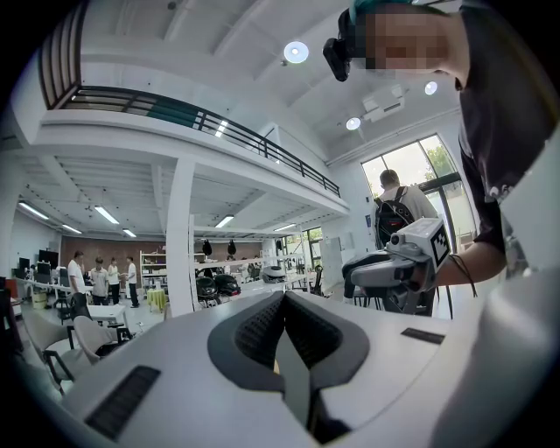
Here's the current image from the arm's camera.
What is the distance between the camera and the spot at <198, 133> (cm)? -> Approximately 137.7 cm.
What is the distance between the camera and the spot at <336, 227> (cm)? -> Approximately 524.1 cm.
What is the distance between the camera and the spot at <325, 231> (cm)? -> Approximately 556.4 cm.
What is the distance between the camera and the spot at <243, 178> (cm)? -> Approximately 195.4 cm.
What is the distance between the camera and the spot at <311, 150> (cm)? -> Approximately 469.1 cm.
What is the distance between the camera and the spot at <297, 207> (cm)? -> Approximately 433.9 cm.
